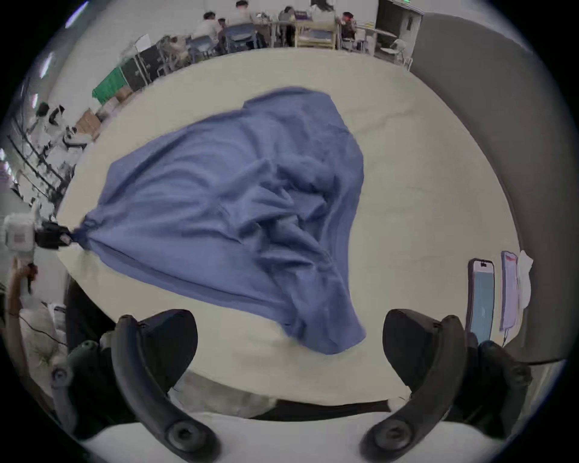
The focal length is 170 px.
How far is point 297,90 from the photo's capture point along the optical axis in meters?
0.352

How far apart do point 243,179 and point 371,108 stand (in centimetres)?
35.7

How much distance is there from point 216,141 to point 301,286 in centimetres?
30.5

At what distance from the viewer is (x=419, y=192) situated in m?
0.225

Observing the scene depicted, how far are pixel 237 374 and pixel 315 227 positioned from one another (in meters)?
0.208

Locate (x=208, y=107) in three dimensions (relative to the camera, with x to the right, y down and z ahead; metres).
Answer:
(-0.220, -0.337, 0.354)

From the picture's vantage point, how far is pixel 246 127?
0.973ft

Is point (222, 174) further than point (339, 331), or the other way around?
point (222, 174)

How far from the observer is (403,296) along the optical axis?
0.173 meters

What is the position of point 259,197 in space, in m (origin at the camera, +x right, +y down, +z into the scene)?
(-0.040, -0.045, 0.224)

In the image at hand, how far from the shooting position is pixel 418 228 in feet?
0.667

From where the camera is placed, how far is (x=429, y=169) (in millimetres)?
243

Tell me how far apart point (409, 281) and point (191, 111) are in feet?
2.056

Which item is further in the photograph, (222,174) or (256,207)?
(222,174)

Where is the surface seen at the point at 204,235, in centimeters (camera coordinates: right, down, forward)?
(-11.6, 0.5, 21.9)

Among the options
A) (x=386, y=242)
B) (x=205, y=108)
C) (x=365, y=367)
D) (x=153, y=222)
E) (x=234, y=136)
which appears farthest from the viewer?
(x=205, y=108)

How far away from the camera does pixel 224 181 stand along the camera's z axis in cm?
24.8

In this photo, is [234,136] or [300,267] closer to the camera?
[300,267]

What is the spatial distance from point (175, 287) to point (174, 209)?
0.406 ft

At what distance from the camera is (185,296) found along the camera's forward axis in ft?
0.631

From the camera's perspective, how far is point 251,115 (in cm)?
31.4

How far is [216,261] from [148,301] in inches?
5.52

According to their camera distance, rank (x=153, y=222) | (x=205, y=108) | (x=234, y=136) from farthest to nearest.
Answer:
(x=205, y=108)
(x=234, y=136)
(x=153, y=222)
